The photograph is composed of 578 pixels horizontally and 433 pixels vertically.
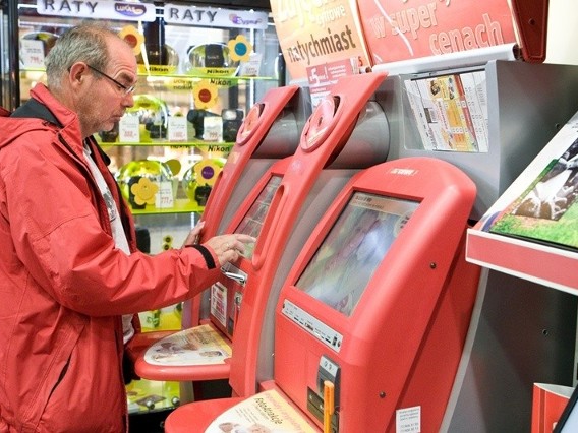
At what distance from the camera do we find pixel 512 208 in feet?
4.01

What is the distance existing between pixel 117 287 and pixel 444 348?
886mm

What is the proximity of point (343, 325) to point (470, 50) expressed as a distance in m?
0.67

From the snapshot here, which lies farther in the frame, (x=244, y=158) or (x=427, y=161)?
(x=244, y=158)

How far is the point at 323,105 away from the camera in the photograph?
6.26 ft

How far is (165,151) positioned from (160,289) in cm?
229

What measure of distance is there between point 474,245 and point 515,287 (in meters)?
0.29

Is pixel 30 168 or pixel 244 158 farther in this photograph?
pixel 244 158

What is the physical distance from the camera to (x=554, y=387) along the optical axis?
1.27 m

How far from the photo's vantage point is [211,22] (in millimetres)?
3868

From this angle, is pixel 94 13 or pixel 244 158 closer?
pixel 244 158

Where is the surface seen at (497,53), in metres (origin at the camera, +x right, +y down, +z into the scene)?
(0.44, -0.34, 1.42)

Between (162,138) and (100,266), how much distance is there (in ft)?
7.65

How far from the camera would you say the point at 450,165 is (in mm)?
1525

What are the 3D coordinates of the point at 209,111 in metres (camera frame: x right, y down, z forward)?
(-0.48, -0.64, 4.08)

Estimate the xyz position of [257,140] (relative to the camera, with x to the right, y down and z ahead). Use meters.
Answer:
(-0.11, -0.27, 2.43)

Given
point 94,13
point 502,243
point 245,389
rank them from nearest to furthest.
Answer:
1. point 502,243
2. point 245,389
3. point 94,13

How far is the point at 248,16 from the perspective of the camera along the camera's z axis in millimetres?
3916

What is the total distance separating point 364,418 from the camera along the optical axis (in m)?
1.38

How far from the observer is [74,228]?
1780mm

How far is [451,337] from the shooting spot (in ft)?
4.76

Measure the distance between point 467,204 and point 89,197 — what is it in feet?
3.54

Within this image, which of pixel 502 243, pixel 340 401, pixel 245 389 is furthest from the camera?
pixel 245 389
